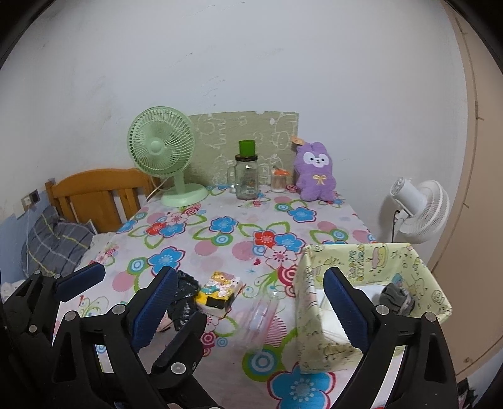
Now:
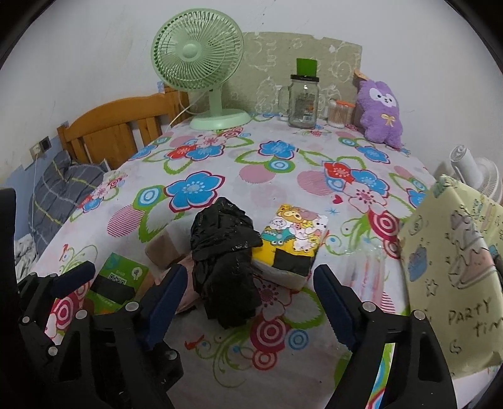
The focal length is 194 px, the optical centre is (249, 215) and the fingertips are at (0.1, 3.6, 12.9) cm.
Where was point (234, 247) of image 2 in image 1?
[185, 296]
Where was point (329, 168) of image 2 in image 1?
[258, 237]
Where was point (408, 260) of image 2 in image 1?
[297, 297]
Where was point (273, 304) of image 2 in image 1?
[209, 324]
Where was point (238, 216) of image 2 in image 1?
[188, 280]
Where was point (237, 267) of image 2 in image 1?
[187, 306]
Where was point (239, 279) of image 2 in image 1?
[188, 311]
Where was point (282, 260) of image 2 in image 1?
[211, 302]
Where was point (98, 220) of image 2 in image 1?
[105, 280]
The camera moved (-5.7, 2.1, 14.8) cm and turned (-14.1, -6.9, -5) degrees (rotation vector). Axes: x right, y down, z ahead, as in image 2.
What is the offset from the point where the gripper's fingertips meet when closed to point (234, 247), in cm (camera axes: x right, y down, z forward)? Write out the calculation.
Match in image 1: (185, 296)
Lens distortion: too large to triangulate
Estimated depth: about 13.0 cm
Right of the camera = (x - centre x) * depth / focal length = (234 - 249) * 13.0 / 194 = -1.0 cm
Down from the camera = (y - centre y) * depth / focal length = (247 - 215) * 13.0 / 194 = 2.1 cm
From the fingertips = (right, down, depth) - fingertips = (-1.0, 2.1, 13.0) - (0.1, 3.6, 12.9) = (-1.1, -1.5, 0.1) cm
Would closing now pinch that exact spot? maybe
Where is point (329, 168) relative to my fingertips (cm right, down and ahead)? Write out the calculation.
Match in image 1: (258, 237)
Lens distortion: too large to triangulate
Estimated depth: about 29.2 cm
Right of the camera: about 13.0 cm
Down from the camera: about -7.8 cm
From the fingertips = (right, down, depth) - fingertips = (13.0, -7.8, 29.2) - (0.1, 3.6, 12.9) = (12.9, -11.4, 16.3) cm
Would closing now pinch that exact spot? no
